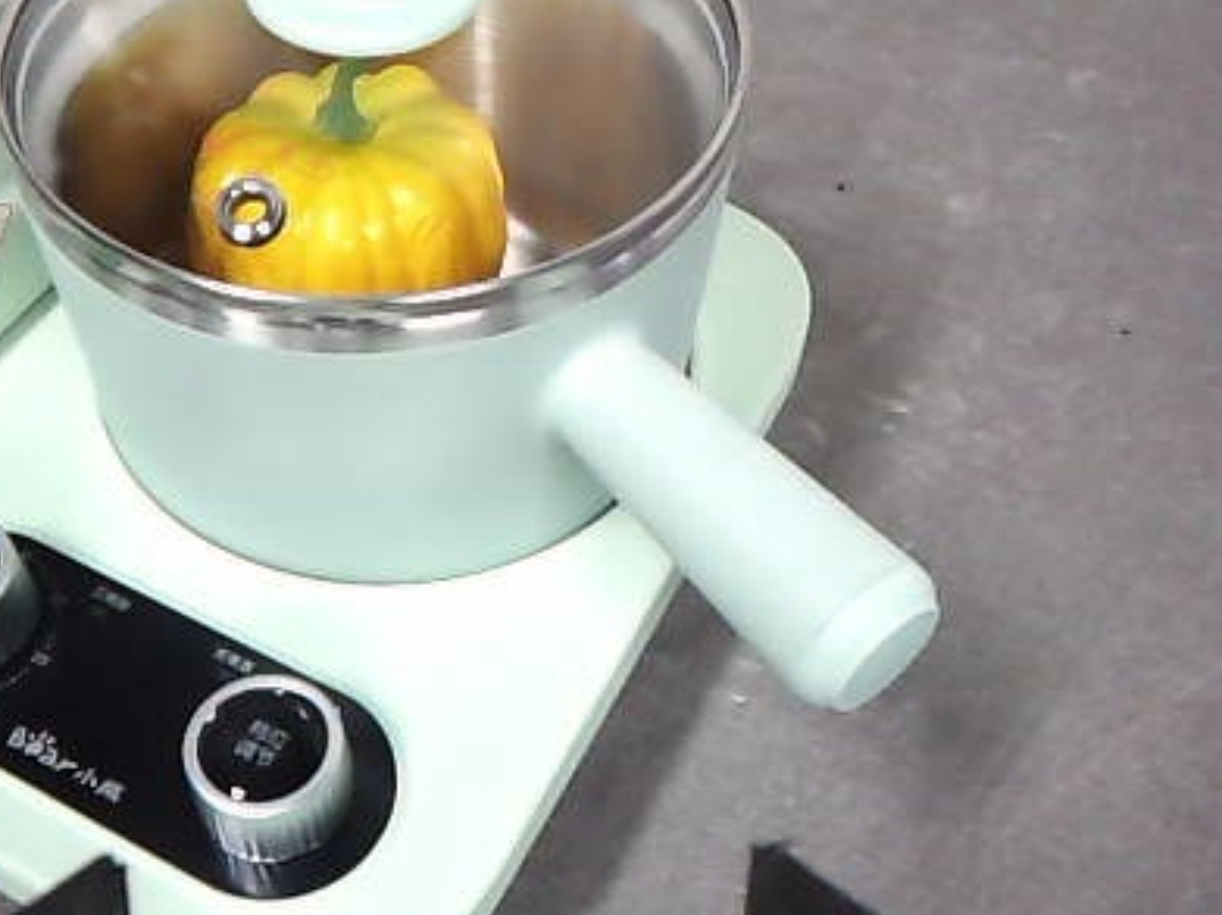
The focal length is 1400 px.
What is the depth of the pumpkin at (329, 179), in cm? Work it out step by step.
Actual size: about 7.6 cm
Edges: (192, 179), (504, 179)
Apparent size = 504 - 192 = 312 px
Depth = focal length * actual size / apparent size = 1400 * 7.6 / 312 = 34.1 cm
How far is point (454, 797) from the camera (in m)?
0.295
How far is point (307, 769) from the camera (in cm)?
28.1
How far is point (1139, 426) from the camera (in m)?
0.420
